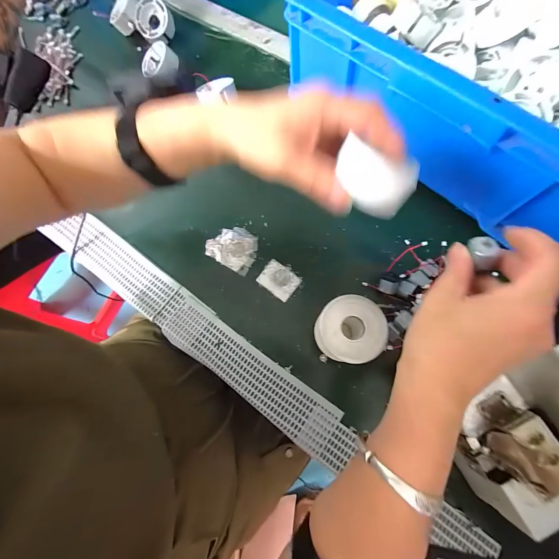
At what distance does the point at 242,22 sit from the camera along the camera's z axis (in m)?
0.450

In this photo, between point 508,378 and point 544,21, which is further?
point 544,21

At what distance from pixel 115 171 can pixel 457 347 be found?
296 mm

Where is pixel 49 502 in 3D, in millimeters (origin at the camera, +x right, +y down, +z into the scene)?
(-120, 117, 145)

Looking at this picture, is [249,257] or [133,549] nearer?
[133,549]

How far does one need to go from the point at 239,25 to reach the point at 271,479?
2.354 feet

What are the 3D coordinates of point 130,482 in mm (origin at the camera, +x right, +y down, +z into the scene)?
(-101, 138, 188)

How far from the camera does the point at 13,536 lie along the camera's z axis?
129 millimetres

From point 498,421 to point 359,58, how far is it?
0.345 m

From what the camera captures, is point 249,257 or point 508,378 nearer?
point 508,378

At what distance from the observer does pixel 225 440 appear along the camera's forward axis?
39.2 centimetres

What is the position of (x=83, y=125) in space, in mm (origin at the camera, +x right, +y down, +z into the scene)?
(-164, -129, 232)

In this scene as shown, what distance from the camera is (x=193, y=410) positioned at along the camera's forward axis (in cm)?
35.0

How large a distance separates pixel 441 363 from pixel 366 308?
10.2 centimetres

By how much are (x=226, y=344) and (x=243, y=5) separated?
64.8 centimetres

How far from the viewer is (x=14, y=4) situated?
1.136ft

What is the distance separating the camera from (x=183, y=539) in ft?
0.993

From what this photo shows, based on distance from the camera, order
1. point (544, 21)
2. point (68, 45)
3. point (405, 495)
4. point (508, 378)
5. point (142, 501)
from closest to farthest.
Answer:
point (405, 495) → point (142, 501) → point (508, 378) → point (544, 21) → point (68, 45)

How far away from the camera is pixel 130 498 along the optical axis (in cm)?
18.3

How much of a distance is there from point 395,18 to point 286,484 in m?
0.639

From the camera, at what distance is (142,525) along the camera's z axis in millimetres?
184

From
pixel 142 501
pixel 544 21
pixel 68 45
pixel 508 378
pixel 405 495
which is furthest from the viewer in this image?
pixel 68 45

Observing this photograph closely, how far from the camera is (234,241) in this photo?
358 millimetres
